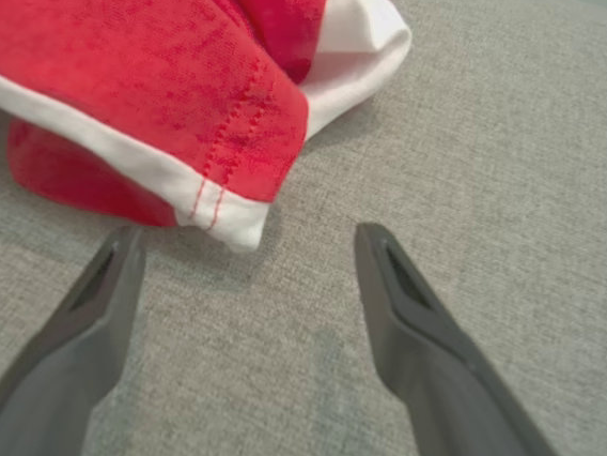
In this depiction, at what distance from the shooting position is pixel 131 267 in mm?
96

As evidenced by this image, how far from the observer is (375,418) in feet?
0.41

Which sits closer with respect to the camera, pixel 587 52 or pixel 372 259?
pixel 372 259

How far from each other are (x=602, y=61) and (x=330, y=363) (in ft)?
0.68

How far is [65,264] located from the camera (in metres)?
0.13

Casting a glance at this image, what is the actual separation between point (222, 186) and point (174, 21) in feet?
0.12

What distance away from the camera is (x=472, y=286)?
0.15 meters

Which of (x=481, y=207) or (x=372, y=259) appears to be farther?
(x=481, y=207)

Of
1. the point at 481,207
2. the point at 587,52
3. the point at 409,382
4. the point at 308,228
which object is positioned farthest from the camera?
the point at 587,52

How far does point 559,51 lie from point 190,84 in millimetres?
200

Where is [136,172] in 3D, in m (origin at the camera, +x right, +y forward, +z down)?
(-0.035, 0.108, -0.012)

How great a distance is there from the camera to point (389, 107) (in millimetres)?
189

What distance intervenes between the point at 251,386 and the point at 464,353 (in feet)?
0.18

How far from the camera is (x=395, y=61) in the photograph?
0.17 meters

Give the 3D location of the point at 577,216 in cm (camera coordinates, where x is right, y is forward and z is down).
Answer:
(8.5, 17.7, -0.4)

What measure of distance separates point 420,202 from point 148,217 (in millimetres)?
81

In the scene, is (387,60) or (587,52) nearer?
(387,60)

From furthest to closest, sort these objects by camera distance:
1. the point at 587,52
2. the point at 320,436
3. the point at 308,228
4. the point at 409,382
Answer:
the point at 587,52
the point at 308,228
the point at 320,436
the point at 409,382

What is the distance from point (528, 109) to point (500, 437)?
0.547 feet

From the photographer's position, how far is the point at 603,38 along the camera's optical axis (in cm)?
27.4

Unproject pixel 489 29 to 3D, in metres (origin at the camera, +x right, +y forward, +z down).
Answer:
(0.083, 0.245, -0.089)

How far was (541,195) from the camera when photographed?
17.9cm

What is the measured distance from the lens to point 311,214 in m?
0.15
